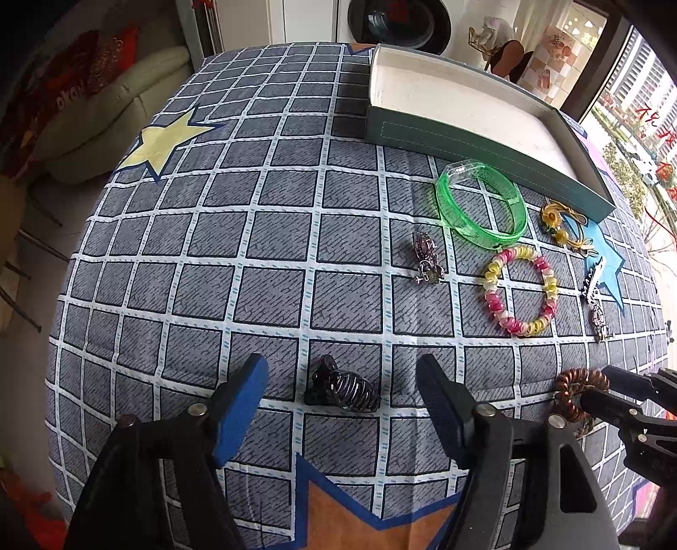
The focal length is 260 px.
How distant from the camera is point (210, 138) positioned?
0.189 metres

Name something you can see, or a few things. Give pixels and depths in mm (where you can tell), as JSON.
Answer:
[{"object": "table", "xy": [262, 254], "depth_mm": 150}, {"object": "empty green-sided box", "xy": [474, 146], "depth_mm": 166}, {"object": "sofa", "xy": [106, 110]}]

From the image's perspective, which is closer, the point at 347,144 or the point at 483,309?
the point at 483,309

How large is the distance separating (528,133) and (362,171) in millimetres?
255

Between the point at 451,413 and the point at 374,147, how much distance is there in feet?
0.634

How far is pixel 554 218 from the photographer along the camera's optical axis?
6.39 inches

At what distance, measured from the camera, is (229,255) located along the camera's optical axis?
148 millimetres

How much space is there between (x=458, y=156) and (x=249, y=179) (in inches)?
6.62

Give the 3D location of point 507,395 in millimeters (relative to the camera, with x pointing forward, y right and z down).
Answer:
(125, 100, 64)

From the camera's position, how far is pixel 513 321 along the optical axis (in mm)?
135

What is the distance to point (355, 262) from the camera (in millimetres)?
150

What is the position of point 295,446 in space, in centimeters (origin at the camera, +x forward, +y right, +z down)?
(11.3, -2.3, 7.9)

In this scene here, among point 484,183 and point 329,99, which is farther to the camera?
point 329,99

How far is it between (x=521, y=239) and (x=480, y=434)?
162mm

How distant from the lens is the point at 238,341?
0.131m

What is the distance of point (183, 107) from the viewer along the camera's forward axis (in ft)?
0.709

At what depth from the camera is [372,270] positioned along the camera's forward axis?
148mm

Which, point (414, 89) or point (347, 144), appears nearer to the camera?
point (347, 144)
